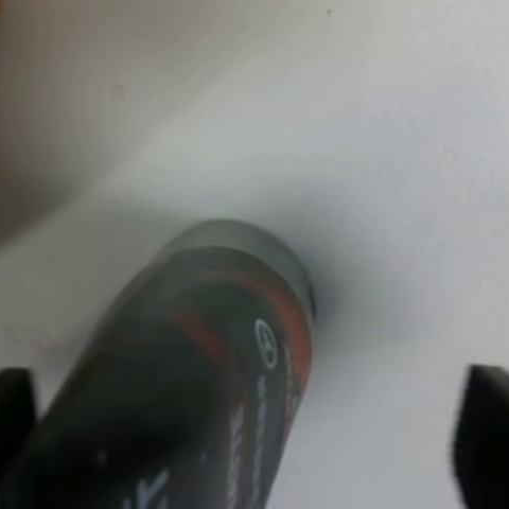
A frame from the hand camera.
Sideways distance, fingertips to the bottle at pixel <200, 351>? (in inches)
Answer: left 0.4 inches
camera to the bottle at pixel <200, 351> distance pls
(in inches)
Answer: about 3.6 inches
